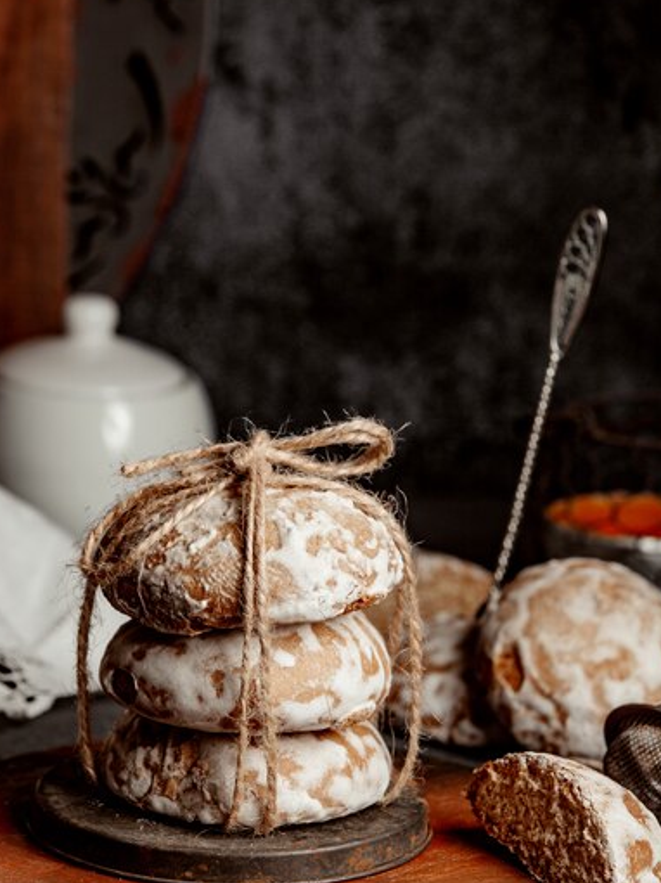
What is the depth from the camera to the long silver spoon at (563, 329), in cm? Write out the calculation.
Edges: (599, 207), (487, 605)
Actual size across the line of sight ≈ 12.2 cm
Apparent size = √((599 - 487)² + (605 - 207)²) = 413 px
Focal length ≈ 2720 px
Distance from the camera = focal length · actual size / apparent size = 2720 · 12.2 / 413 = 80.3 cm
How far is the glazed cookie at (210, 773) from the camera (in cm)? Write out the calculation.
Edges: (99, 768), (394, 775)
Actual size across the line of sight ≈ 7.5 cm
Apparent size = √((394 - 99)² + (775 - 768)²) = 295 px
Distance from the camera = focal length · actual size / apparent size = 2720 · 7.5 / 295 = 69.2 cm
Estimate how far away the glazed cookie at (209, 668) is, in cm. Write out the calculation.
Edges: (101, 686), (392, 671)
Actual size across the line of sight ≈ 7.3 cm
Apparent size = √((392 - 101)² + (686 - 671)²) = 291 px
Distance from the camera = focal length · actual size / apparent size = 2720 · 7.3 / 291 = 68.2 cm
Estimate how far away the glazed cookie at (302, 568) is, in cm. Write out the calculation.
Edges: (103, 586), (400, 556)
Actual size across the line of sight ≈ 7.4 cm
Apparent size = √((400 - 103)² + (586 - 556)²) = 299 px
Distance from the camera = focal length · actual size / apparent size = 2720 · 7.4 / 299 = 67.3 cm
